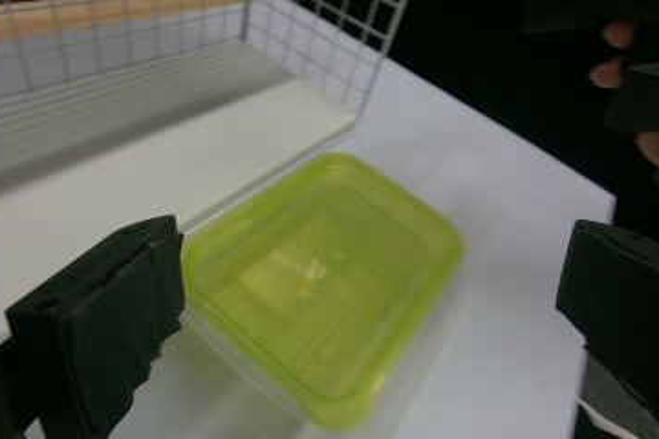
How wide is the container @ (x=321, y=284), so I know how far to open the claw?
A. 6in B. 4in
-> B. 4in
